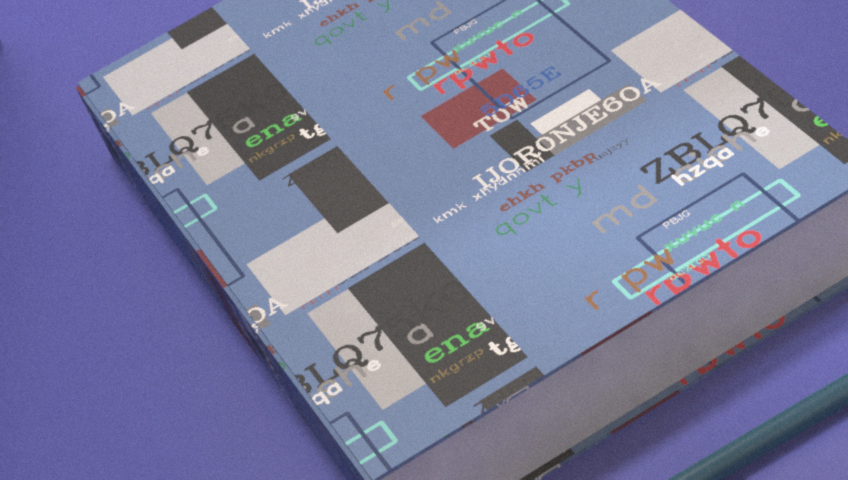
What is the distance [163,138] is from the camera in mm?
518

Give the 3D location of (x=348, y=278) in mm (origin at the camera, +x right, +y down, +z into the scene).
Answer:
(-16, 8, 461)

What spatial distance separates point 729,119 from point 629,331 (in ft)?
0.19

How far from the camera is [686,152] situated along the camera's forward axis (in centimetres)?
45.7

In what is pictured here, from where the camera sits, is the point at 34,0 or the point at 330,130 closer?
the point at 330,130

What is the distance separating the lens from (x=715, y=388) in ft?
1.44

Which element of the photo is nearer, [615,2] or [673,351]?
[673,351]

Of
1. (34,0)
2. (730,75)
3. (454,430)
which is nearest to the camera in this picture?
(454,430)

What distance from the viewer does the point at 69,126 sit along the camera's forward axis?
0.58 meters

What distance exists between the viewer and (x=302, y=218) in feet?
1.58

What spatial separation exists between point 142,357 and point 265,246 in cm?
4.5

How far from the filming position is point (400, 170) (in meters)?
0.48

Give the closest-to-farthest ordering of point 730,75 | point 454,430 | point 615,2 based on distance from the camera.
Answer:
point 454,430, point 730,75, point 615,2

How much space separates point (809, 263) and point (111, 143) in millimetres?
181

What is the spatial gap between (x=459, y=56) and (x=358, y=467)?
0.12m

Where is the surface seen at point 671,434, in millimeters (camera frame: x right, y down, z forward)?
(48, 38, 434)

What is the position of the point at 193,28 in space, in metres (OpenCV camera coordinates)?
(-0.056, -0.052, 0.548)

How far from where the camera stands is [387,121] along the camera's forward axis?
496mm

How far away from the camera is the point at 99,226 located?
541 mm

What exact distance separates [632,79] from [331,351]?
0.300ft

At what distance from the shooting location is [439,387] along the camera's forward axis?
16.89 inches

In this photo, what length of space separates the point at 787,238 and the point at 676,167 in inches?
1.20
